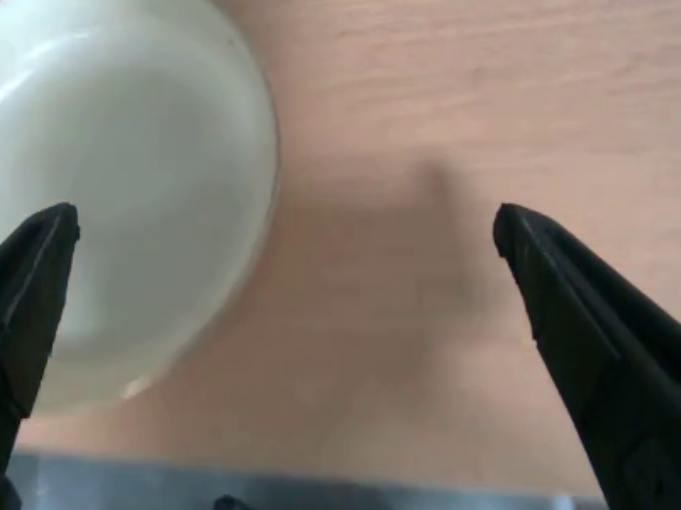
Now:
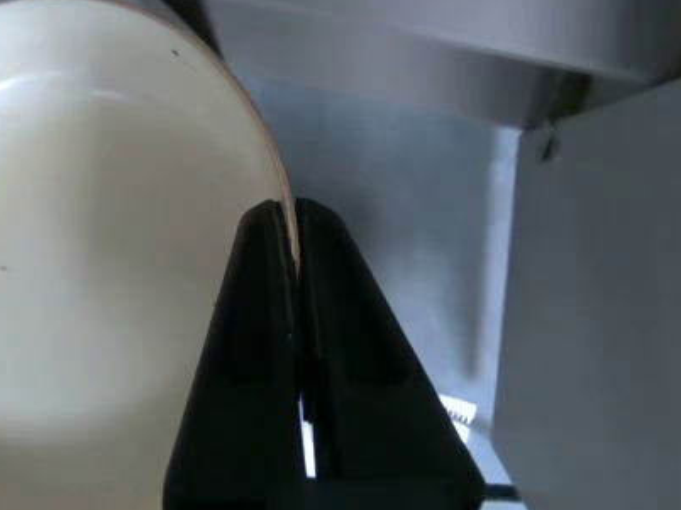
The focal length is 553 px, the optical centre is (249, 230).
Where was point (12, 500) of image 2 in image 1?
out of view
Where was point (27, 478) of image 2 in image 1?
out of view
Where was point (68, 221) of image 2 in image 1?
out of view
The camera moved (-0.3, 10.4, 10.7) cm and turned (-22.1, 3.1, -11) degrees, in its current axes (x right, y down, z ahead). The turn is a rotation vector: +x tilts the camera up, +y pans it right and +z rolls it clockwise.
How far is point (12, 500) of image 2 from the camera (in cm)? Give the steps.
Same point in image 1: out of view, so can't triangulate
Depth ≈ 15.4 cm
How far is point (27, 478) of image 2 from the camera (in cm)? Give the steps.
Same point in image 1: out of view, so can't triangulate
Depth ≈ 15.7 cm
